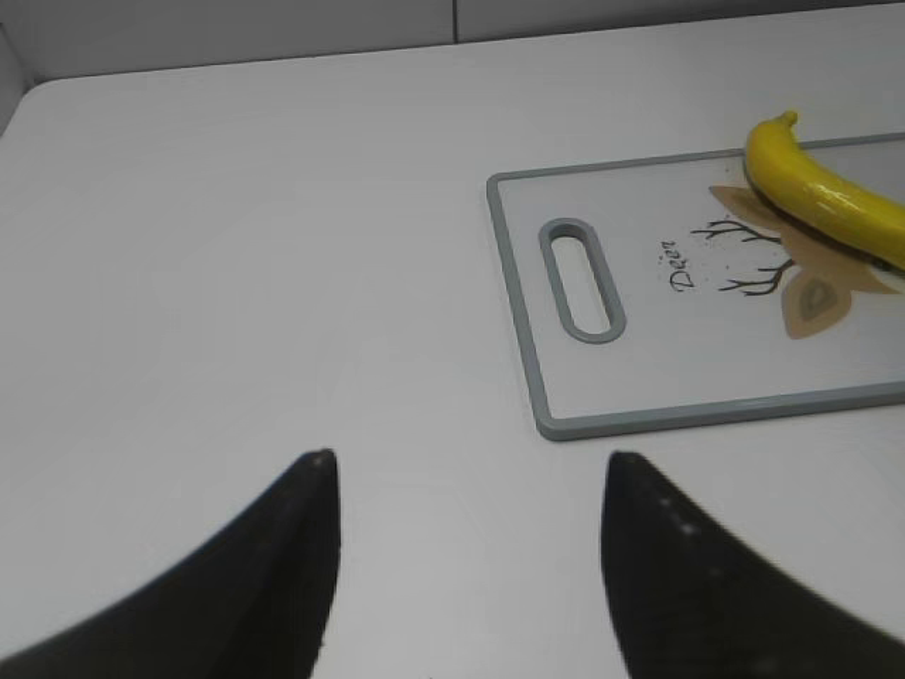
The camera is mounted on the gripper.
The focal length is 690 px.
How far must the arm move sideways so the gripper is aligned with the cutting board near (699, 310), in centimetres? Close to 14.6 cm right.
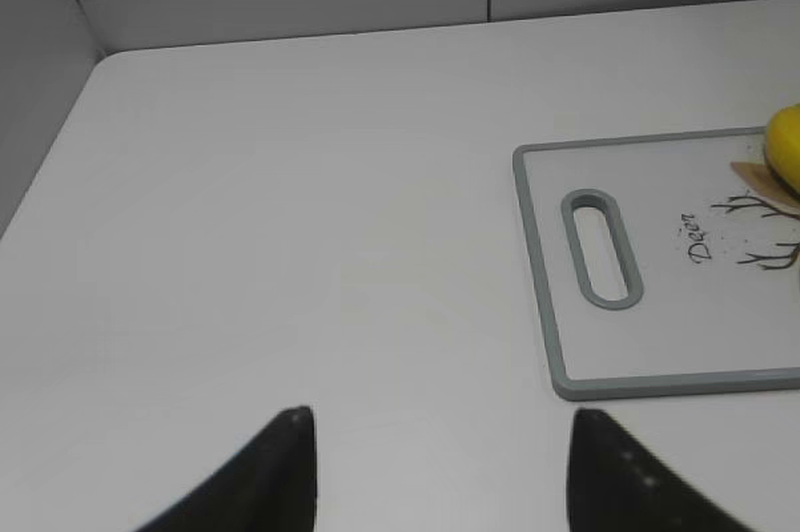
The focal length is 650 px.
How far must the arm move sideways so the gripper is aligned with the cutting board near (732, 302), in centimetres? Close to 18.5 cm right.
